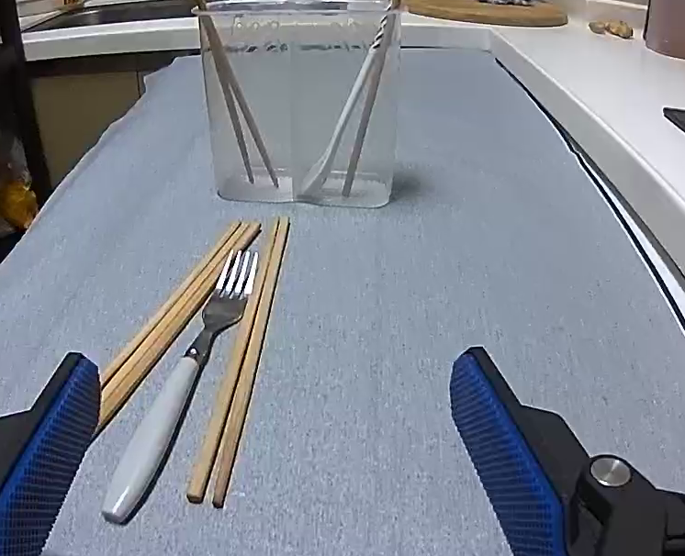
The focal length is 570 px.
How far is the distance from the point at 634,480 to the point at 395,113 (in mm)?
366

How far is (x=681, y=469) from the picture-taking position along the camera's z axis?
9.03 inches

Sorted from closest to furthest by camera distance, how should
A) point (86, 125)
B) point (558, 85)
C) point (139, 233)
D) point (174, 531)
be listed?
point (174, 531) → point (139, 233) → point (558, 85) → point (86, 125)

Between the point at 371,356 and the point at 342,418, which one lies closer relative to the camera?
the point at 342,418

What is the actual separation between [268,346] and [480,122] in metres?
0.395

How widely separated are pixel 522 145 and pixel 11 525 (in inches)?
21.47

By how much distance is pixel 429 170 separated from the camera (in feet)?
1.606

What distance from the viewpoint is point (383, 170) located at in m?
0.430

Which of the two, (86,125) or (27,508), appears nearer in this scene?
(27,508)

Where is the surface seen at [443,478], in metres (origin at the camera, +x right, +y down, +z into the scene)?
(0.046, 0.090, 0.238)

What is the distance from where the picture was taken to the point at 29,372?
0.897 ft

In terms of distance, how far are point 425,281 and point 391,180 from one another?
0.109 m

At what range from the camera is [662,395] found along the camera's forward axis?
0.270 m

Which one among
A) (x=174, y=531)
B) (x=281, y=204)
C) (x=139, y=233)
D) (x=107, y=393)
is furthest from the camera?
(x=281, y=204)

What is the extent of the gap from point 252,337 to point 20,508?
9.45 inches

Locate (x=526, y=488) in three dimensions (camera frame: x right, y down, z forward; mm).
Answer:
(30, 34, 84)

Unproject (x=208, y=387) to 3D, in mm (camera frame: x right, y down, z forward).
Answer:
(-67, 57, 280)

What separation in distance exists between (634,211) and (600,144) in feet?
0.255

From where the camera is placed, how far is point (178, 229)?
0.406 m

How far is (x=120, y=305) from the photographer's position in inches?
12.97

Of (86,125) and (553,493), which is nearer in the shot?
(553,493)

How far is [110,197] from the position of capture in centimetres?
44.2

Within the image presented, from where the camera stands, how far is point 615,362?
29.4 centimetres
